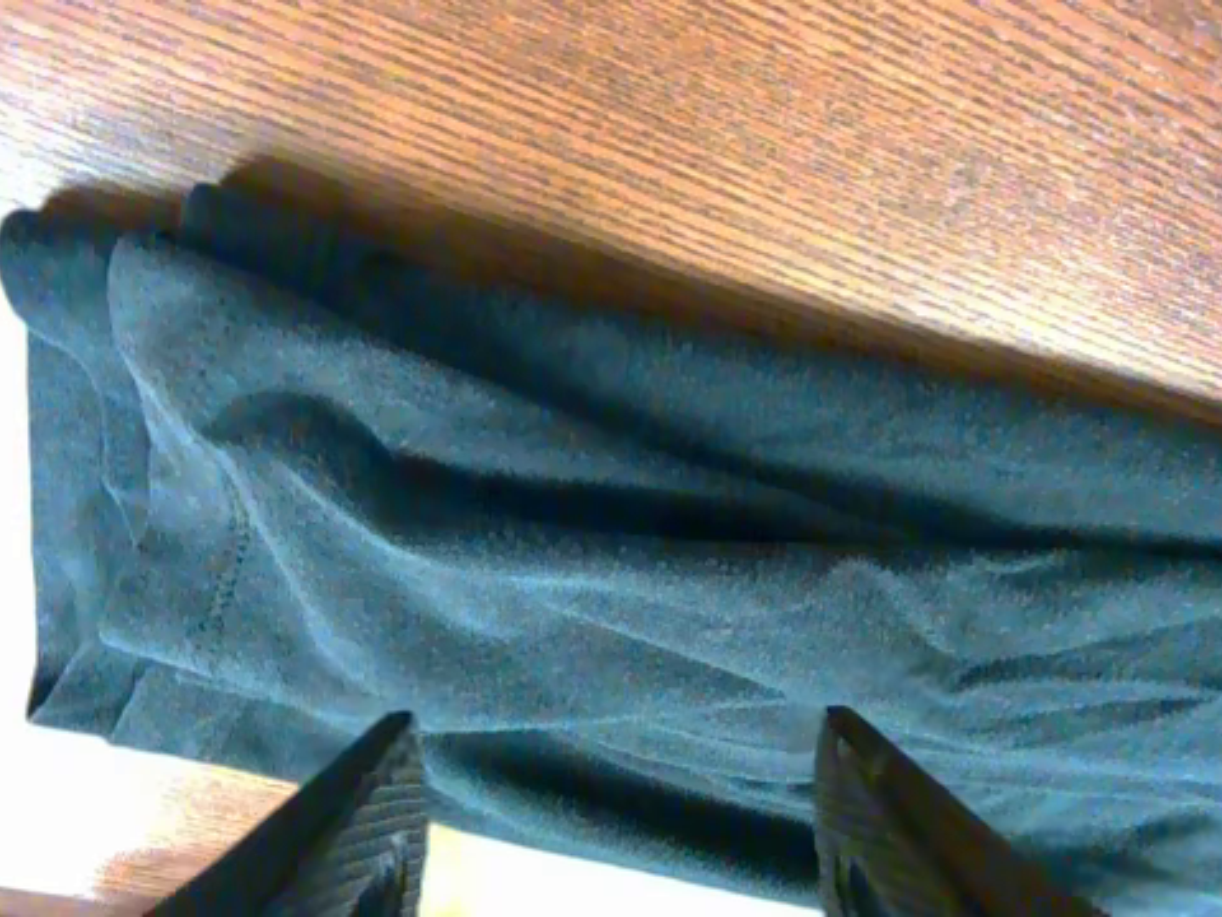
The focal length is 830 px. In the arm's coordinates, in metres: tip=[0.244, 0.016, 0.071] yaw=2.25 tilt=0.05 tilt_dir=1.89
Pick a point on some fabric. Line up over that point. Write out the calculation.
Fabric: at (701, 561)
Going straight down, the gripper lands at: (607, 472)
Offset right in the image ≈ 0.018 m
Offset up in the image ≈ -0.016 m
Image right, in the arm's axes = (cos(yaw), sin(yaw)) = (cos(2.25), sin(2.25)) = (-0.628, 0.778)
Image up, in the arm's axes = (-sin(yaw), cos(yaw)) = (-0.778, -0.628)
Move = offset right × image right + offset up × image up = 0.018 × (-0.628, 0.778) + (-0.016) × (-0.778, -0.628) = (0.001, 0.024) m
Target = tip + move = (0.244, 0.016) + (0.001, 0.024) = (0.245, 0.040) m
Length of the move = √(0.001² + 0.024²) = 0.024 m
Already lined up (within 0.02 m)? 0.024 ≥ 0.02, so no
